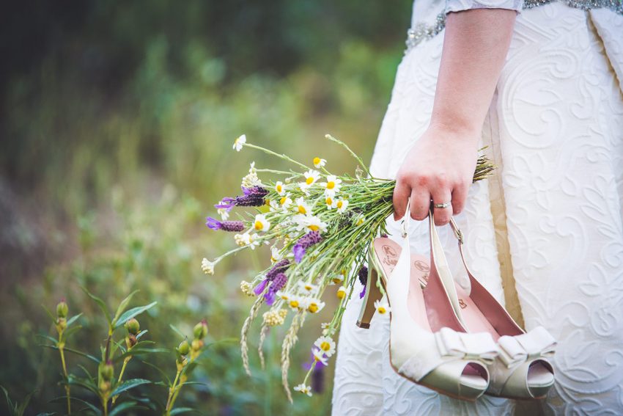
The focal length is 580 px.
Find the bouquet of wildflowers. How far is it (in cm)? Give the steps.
Pixel: (307, 245)
Edge pixels: (250, 373), (347, 146)
Apparent span = sqrt((347 - 250)^2 + (373 - 146)^2) = 247 px
Physical span ≈ 29.5 cm
Depth = focal length * physical span / apparent span = 580 * 29.5 / 247 = 69.3 cm
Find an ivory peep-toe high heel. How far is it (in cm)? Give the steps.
Pixel: (424, 326)
Edge pixels: (371, 246), (475, 398)
Apparent span = sqrt((475 - 371)^2 + (398 - 246)^2) = 184 px
Physical span ≈ 18.8 cm
Depth = focal length * physical span / apparent span = 580 * 18.8 / 184 = 59.3 cm
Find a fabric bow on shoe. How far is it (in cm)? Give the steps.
Pixel: (467, 345)
Edge pixels: (435, 339), (498, 351)
Apparent span = sqrt((498 - 435)^2 + (351 - 339)^2) = 64 px
Physical span ≈ 6.4 cm
Depth = focal length * physical span / apparent span = 580 * 6.4 / 64 = 58.0 cm
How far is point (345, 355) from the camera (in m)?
0.744
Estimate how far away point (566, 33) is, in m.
0.717
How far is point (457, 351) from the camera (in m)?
0.565
